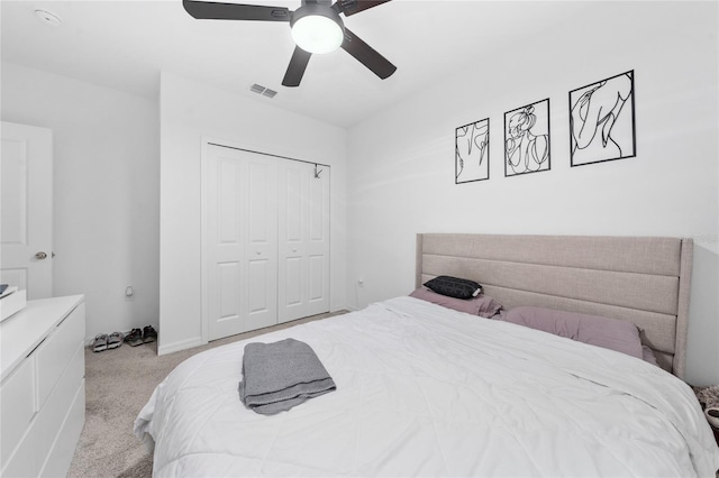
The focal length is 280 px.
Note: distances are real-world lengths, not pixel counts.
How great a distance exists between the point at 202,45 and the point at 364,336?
8.54 ft

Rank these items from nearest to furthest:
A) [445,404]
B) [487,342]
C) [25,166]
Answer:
[445,404] → [487,342] → [25,166]

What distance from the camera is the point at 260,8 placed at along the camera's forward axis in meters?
1.34

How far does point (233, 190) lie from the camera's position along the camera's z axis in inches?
121

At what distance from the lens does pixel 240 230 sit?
314 centimetres

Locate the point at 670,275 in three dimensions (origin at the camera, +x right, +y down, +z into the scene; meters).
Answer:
(1.72, 0.20, 1.54)

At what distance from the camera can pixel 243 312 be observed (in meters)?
3.17

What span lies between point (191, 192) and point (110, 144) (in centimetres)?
108

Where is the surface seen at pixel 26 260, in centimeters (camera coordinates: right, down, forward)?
(-289, 19, 241)

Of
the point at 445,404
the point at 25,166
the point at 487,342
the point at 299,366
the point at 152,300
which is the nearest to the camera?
the point at 445,404

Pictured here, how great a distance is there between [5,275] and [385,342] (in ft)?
10.7

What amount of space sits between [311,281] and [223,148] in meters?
1.92

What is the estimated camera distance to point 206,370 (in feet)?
4.00

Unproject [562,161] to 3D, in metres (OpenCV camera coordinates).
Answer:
(1.47, -0.57, 2.02)

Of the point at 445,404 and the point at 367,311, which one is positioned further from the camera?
the point at 367,311

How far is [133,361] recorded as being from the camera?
2.51 metres

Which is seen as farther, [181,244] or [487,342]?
[181,244]

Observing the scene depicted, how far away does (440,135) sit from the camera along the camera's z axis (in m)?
2.82

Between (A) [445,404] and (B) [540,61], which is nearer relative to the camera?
(A) [445,404]

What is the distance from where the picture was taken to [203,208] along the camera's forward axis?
287 centimetres

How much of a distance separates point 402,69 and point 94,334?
13.4ft

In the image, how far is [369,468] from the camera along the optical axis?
0.71 m

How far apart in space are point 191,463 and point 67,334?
129 centimetres
